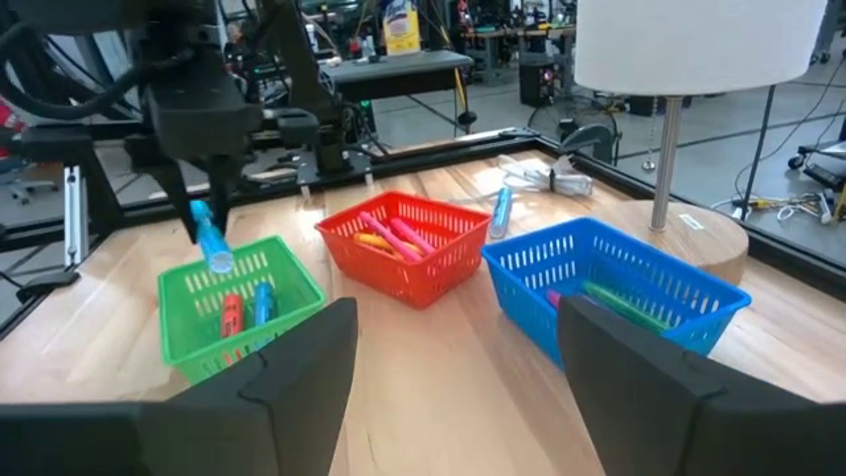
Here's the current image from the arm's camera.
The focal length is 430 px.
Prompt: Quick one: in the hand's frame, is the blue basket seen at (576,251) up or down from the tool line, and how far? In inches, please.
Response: The up/down offset of the blue basket seen at (576,251) from the tool axis, in the tool frame, is 3.5 inches down.

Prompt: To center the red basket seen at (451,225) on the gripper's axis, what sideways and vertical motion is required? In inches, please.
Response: The sideways and vertical offset from the gripper's axis to the red basket seen at (451,225) is 0.9 inches to the right and 3.5 inches down.

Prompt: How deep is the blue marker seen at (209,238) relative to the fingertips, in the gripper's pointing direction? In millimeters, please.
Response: The blue marker seen at (209,238) is 201 millimeters ahead.

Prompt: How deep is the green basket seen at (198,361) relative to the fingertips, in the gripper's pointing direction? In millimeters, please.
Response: The green basket seen at (198,361) is 140 millimeters ahead.

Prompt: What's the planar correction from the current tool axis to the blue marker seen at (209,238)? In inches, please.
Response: The alignment correction needed for the blue marker seen at (209,238) in the gripper's own frame is 6.5 inches to the left and 2.1 inches down.

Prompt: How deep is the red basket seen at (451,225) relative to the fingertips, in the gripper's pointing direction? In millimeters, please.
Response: The red basket seen at (451,225) is 334 millimeters ahead.

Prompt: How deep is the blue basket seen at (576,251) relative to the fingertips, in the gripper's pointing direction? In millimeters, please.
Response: The blue basket seen at (576,251) is 263 millimeters ahead.

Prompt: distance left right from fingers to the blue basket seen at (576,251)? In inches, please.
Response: Approximately 5.2 inches to the right.

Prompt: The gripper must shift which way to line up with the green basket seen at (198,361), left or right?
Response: Going by the photo, left.

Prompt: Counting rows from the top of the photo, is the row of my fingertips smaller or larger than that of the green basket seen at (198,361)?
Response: The row number is smaller for the fingertips.

